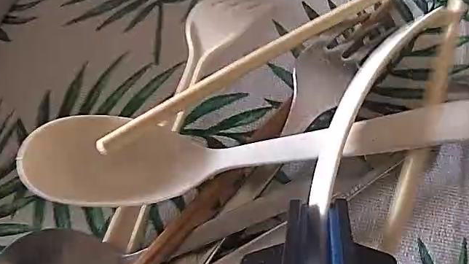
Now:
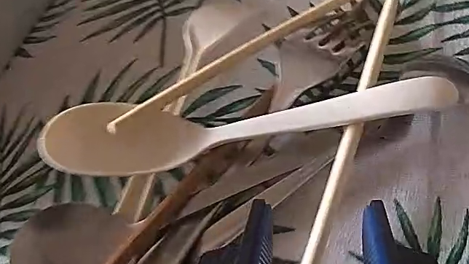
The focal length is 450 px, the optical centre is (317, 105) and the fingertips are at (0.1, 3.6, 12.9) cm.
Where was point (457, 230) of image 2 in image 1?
out of view
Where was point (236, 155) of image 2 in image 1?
[243, 181]
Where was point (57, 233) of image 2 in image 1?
out of view
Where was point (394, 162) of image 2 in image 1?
[419, 199]
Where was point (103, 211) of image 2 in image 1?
[90, 238]
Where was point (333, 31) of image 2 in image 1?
[357, 39]
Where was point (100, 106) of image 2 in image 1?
[88, 120]
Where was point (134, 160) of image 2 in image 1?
[127, 186]
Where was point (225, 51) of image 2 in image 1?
[234, 57]
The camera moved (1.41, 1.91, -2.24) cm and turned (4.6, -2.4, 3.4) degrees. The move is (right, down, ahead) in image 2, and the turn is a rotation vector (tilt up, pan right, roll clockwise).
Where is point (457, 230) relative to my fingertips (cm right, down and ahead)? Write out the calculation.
In image 1: out of view, so can't triangulate
Depth ≈ 14.8 cm
Right of the camera ≈ 4.9 cm
Down from the camera ≈ 4.4 cm
From the fingertips = (right, down, depth) - fingertips = (4.9, 4.4, 14.8) - (0.1, 3.6, 12.9) = (4.8, 0.8, 1.9) cm
Between the fingers? no
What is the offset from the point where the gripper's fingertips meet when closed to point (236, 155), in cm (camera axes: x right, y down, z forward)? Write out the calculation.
In image 1: (243, 181)
Lens distortion: small
Without the rotation = (243, 181) rotated by (-4.6, 2.4, -3.4) degrees = (267, 222)
Disparity in y = 222 - 155 = 67 px
Pixels from centre = 222 - 105 = 117 px
Depth = (focal length · move down - pixels from centre · move ahead) / disparity = (450 · 1.91 - 117 · (-2.24)) / 67 = (859.5 - (-262.08)) / 67 = 1121.58 / 67 = 16.7 cm
Right of the camera = (x - centre x) · depth / focal length = (236 - 317) · 16.7 / 450 = -3.0 cm
Down from the camera = (y - centre y) · depth / focal length = (155 - 105) · 16.7 / 450 = 1.9 cm
From the fingertips = (right, down, depth) - fingertips = (-3.0, 1.9, 16.7) - (0.1, 3.6, 12.9) = (-3.1, -1.7, 3.8) cm
Between the fingers? no
